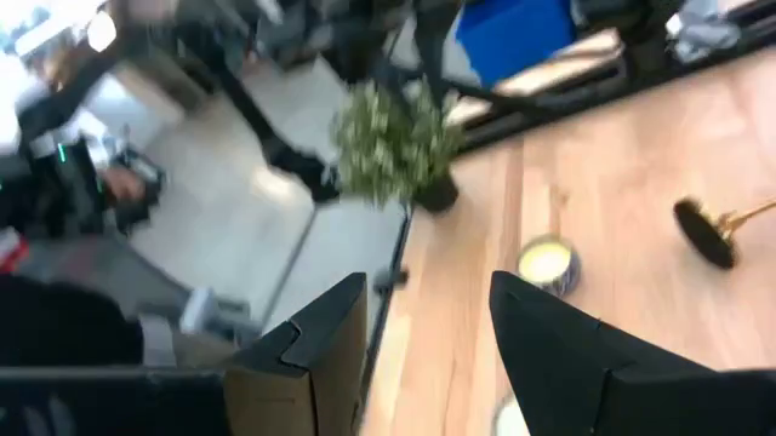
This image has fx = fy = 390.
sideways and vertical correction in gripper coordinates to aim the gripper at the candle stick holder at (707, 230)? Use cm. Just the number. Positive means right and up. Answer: 24.7, -6.3
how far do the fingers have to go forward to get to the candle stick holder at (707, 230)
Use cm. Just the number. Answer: 19.7
